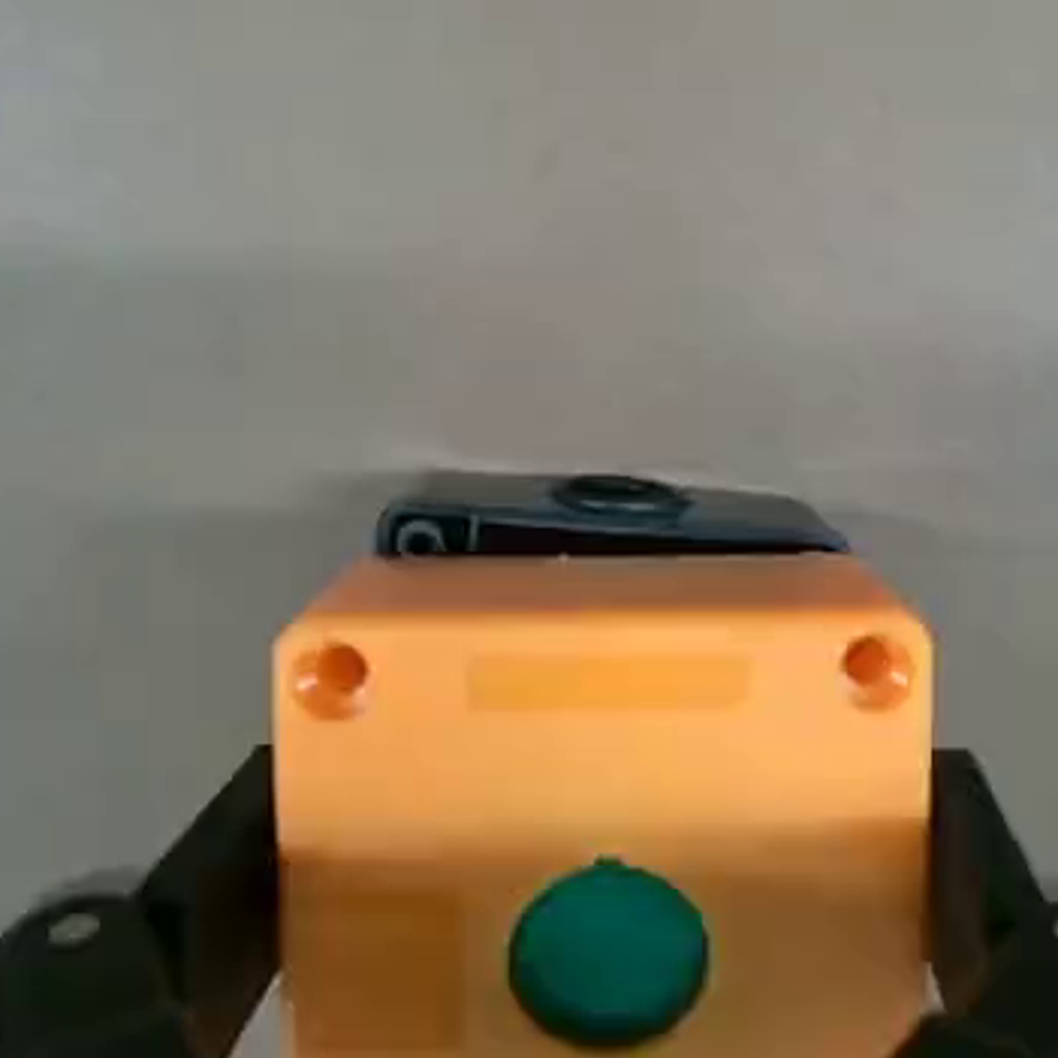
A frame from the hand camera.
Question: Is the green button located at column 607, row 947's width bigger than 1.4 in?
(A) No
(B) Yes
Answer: (A) No

